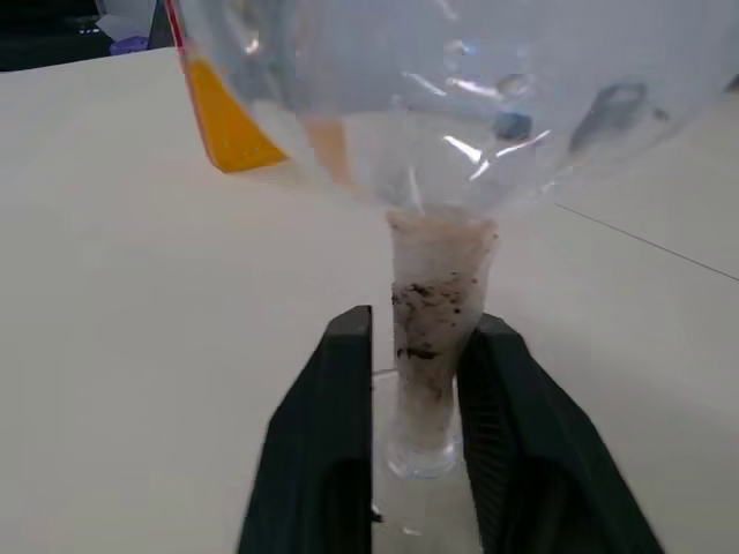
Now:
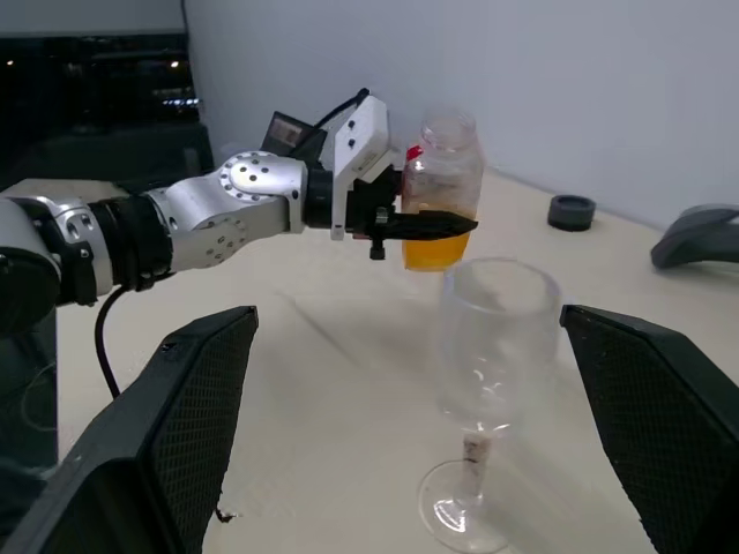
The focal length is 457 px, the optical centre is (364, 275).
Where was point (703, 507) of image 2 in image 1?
on the gripper
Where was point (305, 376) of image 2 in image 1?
[114, 257]
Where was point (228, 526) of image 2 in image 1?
out of view
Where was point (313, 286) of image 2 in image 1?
[172, 138]
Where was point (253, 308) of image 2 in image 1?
on the gripper
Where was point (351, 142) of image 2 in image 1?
out of view
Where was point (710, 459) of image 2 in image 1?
on the gripper
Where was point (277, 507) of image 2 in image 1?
out of view
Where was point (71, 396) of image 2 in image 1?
out of view
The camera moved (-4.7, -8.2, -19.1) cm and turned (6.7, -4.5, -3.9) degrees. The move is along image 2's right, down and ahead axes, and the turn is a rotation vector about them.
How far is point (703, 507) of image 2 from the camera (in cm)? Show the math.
In image 1: it moves with the camera, so can't triangulate
Depth by eye ≈ 6.2 cm
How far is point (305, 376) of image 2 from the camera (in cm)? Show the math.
In image 1: (114, 257)
Lens distortion: small
Without the rotation = (114, 257) rotated by (-6.7, 4.5, 3.9) degrees = (159, 295)
Parallax in x = 159 - 305 = -146 px
Pixels from centre = 159 - 364 = -205 px
Depth = (focal length * move right - pixels from centre * move ahead) / parallax = (457 * (-4.7) - (-205) * (-19.1)) / (-146) = (-2147.9 - 3915.5) / (-146) = -6063.4 / (-146) = 41.5 cm
